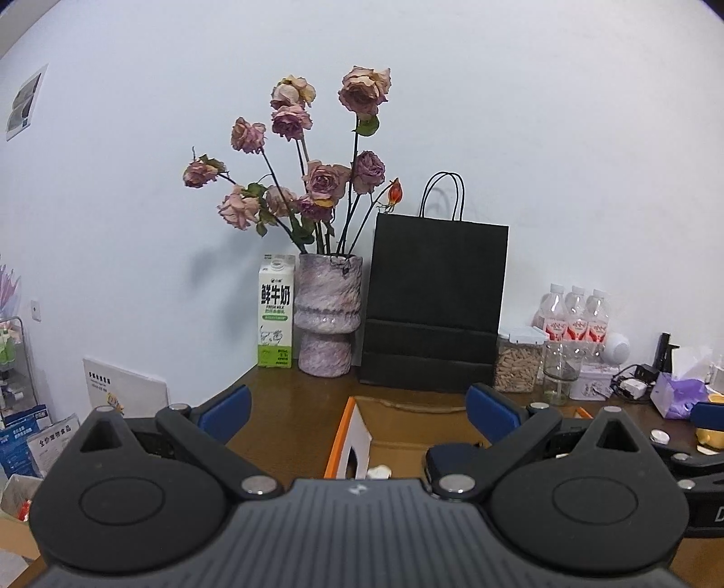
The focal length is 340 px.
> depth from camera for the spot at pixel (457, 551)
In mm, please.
41
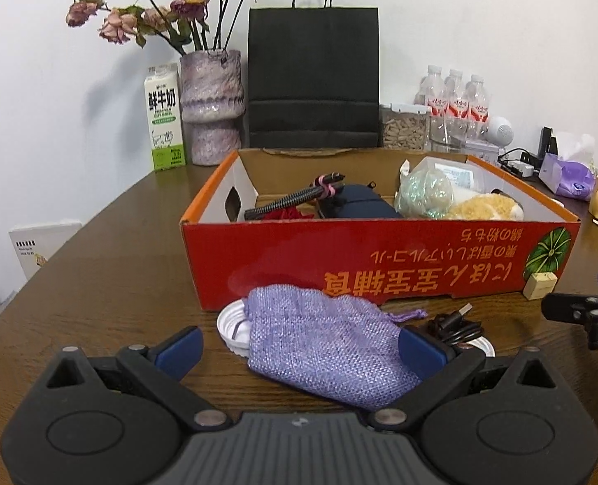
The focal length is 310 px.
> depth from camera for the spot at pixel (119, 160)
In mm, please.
701
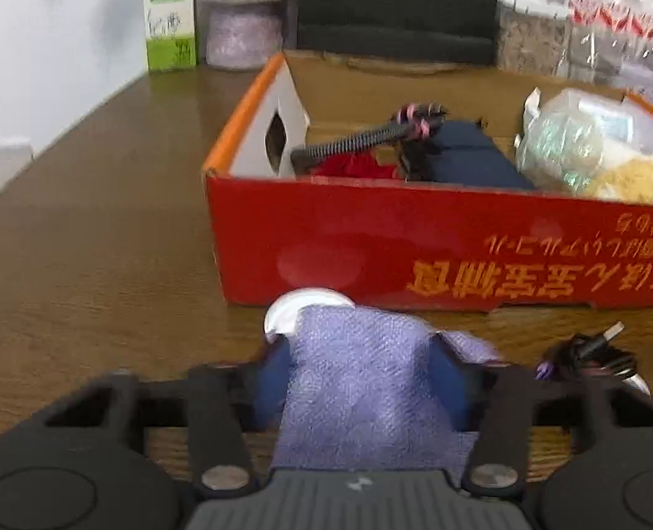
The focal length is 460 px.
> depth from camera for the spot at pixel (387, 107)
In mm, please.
378
